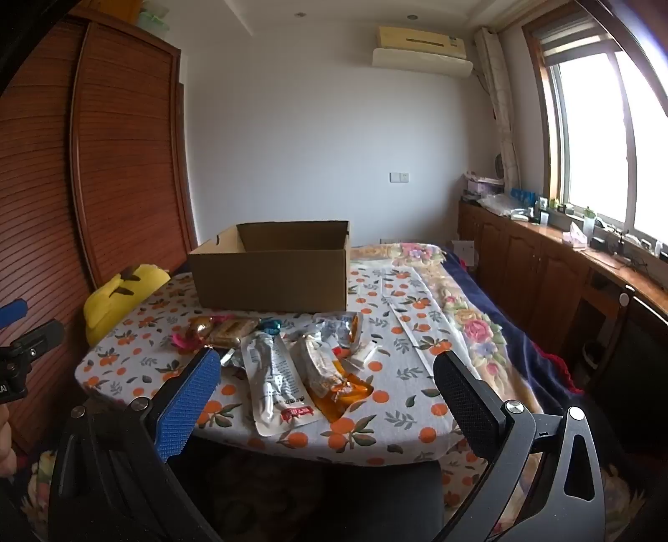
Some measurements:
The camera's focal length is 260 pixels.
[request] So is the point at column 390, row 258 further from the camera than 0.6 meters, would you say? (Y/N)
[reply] Y
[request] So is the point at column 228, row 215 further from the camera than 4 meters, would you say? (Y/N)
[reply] N
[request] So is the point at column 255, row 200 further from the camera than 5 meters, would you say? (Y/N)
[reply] N
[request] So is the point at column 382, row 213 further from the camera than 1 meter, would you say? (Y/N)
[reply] Y
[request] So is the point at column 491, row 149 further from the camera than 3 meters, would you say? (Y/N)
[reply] N
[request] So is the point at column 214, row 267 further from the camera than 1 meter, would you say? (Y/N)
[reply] N
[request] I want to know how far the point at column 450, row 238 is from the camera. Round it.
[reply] About 2.3 meters
